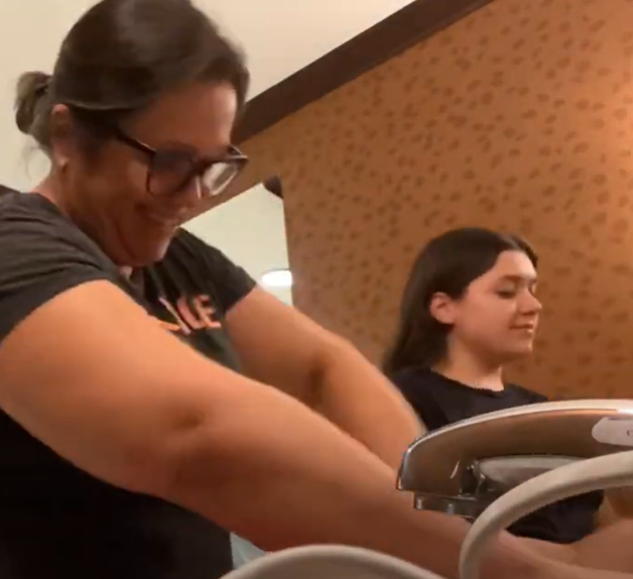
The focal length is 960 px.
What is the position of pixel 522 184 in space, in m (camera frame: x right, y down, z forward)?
(0.43, -0.22, 2.03)

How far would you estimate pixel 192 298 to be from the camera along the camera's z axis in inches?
34.3

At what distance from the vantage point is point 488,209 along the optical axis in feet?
6.82

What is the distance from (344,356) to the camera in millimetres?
874

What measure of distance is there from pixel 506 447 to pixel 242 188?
2.22 meters

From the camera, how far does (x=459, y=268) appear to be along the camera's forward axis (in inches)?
66.2

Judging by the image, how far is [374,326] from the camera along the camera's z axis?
222cm

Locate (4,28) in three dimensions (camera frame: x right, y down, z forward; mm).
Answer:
(-619, -517, 1914)

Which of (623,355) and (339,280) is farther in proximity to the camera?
(339,280)

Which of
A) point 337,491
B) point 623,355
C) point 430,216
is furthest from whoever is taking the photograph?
point 430,216

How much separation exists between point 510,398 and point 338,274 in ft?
2.70

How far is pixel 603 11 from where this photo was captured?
2.00 meters

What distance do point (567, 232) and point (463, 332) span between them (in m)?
0.46

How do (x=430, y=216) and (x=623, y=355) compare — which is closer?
(x=623, y=355)

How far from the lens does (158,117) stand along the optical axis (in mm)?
791

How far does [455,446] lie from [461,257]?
1291 millimetres

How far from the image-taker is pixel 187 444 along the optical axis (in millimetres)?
490

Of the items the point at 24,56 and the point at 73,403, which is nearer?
the point at 73,403

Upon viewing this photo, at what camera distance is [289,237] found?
245 centimetres

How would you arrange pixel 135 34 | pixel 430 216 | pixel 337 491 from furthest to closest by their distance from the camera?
pixel 430 216, pixel 135 34, pixel 337 491

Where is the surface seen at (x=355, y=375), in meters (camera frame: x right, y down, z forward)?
(0.03, 0.08, 0.85)

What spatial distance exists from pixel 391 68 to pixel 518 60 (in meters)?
0.35

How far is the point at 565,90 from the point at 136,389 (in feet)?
5.58
